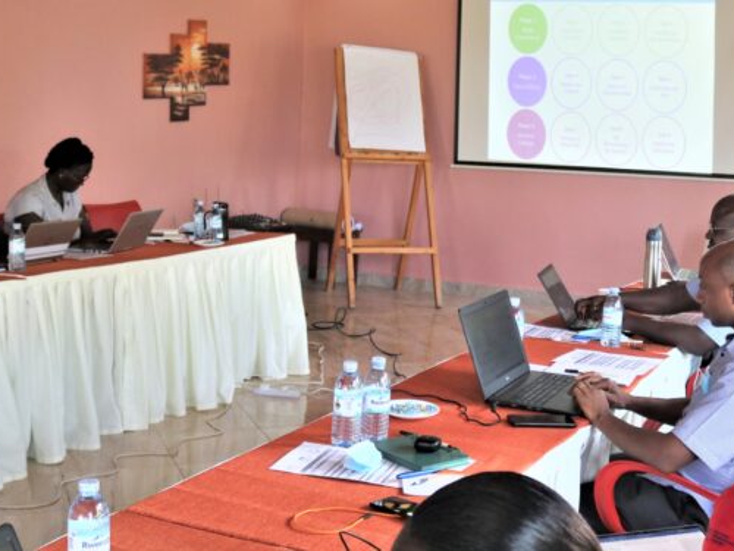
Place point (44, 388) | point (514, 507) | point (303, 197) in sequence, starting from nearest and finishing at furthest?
point (514, 507) → point (44, 388) → point (303, 197)

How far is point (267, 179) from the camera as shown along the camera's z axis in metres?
9.74

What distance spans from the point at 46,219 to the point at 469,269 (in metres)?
4.08

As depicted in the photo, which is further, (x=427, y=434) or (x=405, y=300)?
(x=405, y=300)

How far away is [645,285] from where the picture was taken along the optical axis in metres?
5.45

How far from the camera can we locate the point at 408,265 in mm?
9770

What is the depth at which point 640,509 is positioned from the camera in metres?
3.18

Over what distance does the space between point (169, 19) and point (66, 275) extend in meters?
3.62

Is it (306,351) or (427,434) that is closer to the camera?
(427,434)

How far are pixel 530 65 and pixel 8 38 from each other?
3.79 m

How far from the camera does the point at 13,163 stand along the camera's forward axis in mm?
7176

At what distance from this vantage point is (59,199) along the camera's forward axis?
21.1 ft

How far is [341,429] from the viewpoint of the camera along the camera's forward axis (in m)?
2.85

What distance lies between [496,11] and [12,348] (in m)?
5.31

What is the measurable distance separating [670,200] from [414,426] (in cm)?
596

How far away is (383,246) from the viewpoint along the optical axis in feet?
30.5

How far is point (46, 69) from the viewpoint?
736 cm

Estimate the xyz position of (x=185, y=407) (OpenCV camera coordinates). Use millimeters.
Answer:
(-885, 646, 5881)

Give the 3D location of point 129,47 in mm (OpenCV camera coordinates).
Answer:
(-1574, -1514, 8023)

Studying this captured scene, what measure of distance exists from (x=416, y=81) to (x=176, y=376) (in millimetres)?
4228

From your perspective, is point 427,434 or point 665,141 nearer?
point 427,434

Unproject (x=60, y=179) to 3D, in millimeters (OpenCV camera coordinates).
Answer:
(-1599, -499, 6334)

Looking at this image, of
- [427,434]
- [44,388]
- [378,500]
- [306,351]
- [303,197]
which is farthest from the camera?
[303,197]
